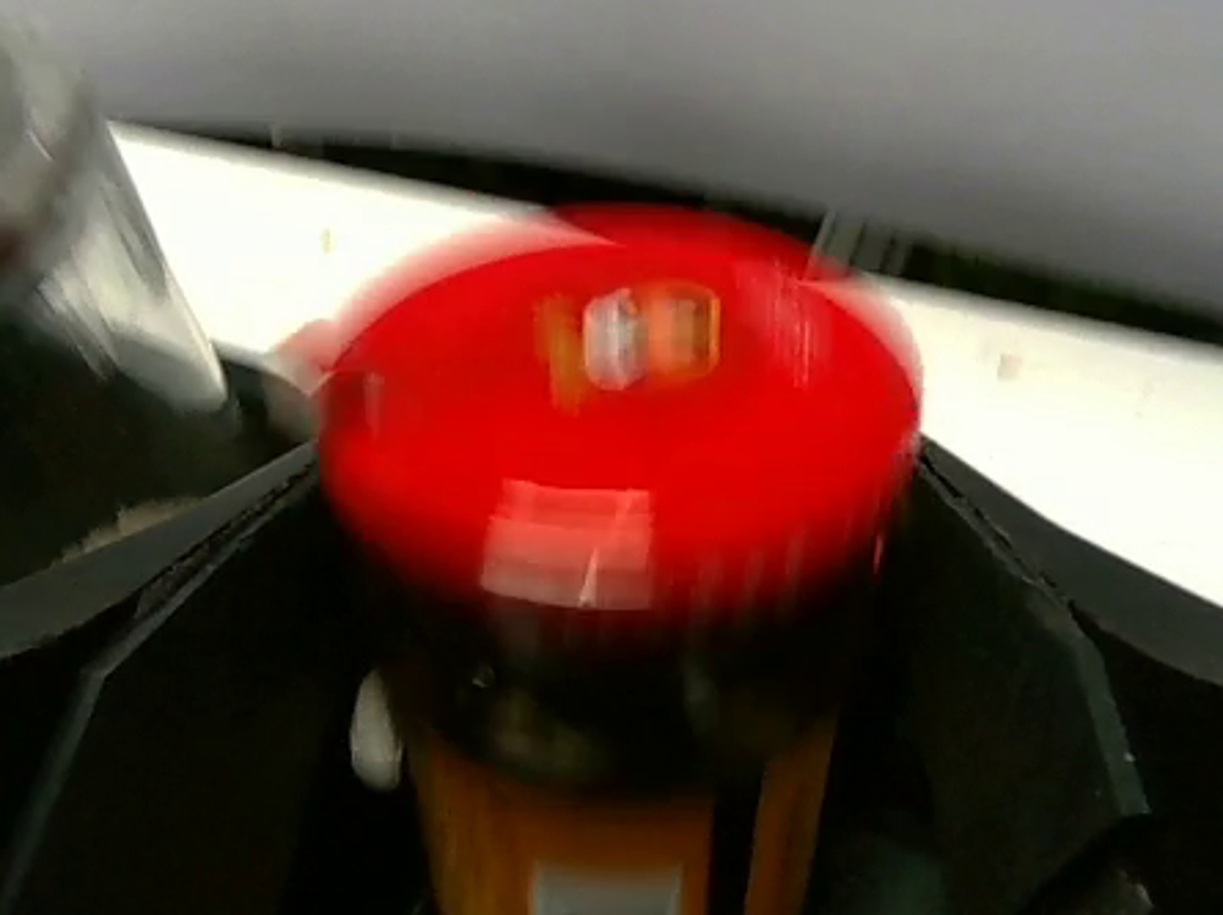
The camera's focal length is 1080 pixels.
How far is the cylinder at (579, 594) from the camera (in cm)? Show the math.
Physical span ~ 4.9 cm
Edges: (372, 594), (872, 594)
Span in the image = 872 - 372 = 500 px
Distance = focal length * physical span / span in the image = 1080 * 4.9 / 500 = 10.6 cm
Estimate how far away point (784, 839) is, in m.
0.122
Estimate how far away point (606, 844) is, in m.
0.109
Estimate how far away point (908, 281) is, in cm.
34.9
